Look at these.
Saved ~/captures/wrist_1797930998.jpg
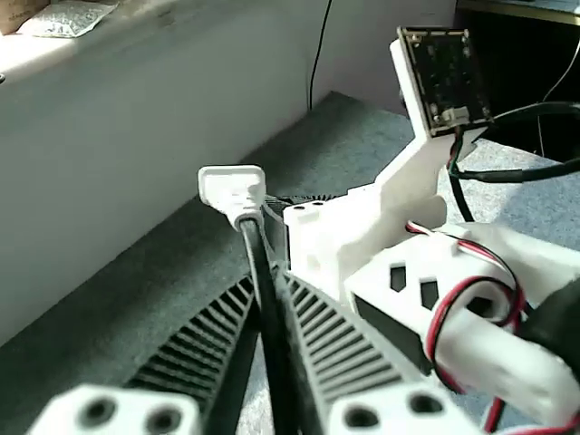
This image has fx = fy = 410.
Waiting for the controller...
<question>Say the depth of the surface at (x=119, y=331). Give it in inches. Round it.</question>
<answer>Approx. 18in</answer>
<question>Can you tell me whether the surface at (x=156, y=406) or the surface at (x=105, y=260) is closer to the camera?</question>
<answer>The surface at (x=156, y=406)</answer>
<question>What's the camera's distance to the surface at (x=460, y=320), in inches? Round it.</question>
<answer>Approx. 5in</answer>
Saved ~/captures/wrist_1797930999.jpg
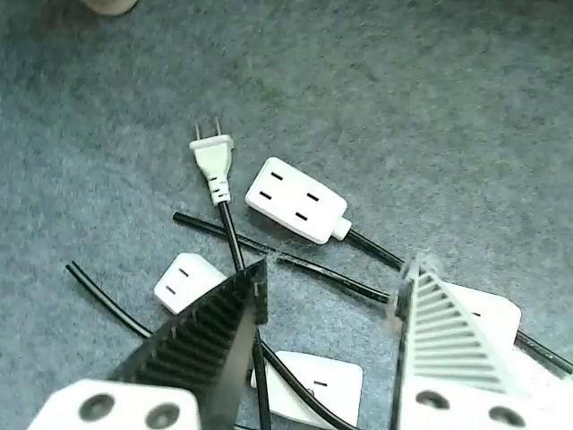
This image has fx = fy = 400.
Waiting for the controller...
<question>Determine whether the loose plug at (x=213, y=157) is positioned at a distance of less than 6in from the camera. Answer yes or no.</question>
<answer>No</answer>
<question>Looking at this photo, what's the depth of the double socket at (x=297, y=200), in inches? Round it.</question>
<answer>Approx. 8in</answer>
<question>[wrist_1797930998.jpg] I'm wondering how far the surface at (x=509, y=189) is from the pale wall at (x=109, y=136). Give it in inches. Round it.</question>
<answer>Approx. 20in</answer>
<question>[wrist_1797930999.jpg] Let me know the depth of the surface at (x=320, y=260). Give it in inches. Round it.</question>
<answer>Approx. 9in</answer>
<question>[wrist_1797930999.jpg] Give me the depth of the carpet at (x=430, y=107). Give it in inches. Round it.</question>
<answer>Approx. 9in</answer>
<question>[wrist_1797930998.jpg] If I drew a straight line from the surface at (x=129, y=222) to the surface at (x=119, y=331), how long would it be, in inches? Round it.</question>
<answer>Approx. 6in</answer>
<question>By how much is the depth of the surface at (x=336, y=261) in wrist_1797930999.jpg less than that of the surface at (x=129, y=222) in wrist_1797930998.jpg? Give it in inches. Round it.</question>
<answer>12in</answer>
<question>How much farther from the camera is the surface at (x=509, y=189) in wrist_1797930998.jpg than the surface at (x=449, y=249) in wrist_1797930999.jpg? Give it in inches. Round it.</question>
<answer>13in</answer>
